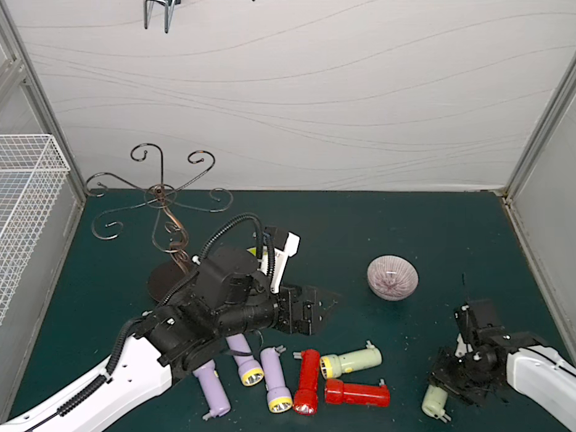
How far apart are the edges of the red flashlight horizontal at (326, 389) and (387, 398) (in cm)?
12.3
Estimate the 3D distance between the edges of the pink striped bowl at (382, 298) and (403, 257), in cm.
10.6
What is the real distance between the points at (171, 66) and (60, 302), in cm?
58.7
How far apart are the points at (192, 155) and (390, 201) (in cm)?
61.1
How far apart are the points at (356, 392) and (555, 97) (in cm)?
80.6
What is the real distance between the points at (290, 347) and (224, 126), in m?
0.552
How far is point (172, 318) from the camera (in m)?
0.548
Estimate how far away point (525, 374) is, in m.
0.594
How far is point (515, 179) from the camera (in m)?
1.220
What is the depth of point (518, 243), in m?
1.137
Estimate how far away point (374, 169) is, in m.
1.224
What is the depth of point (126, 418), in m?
0.500
